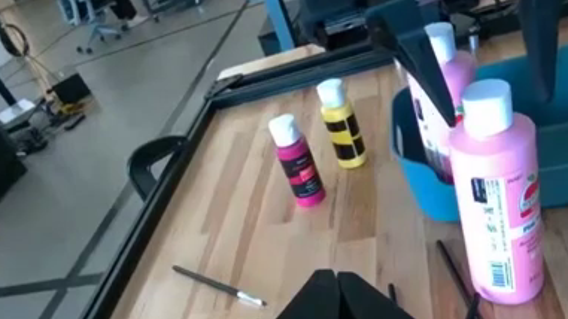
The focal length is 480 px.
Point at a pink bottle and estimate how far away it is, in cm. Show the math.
Pixel: (494, 139)
Edges: (457, 195), (538, 188)
Size in pixels = √((538 - 457)² + (195 - 188)²) = 81 px
Real size ≈ 4.7 cm
Depth = focal length · real size / size in pixels = 480 · 4.7 / 81 = 27.9 cm
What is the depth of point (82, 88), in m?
4.308
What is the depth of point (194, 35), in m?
4.813
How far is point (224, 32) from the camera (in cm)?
454.6
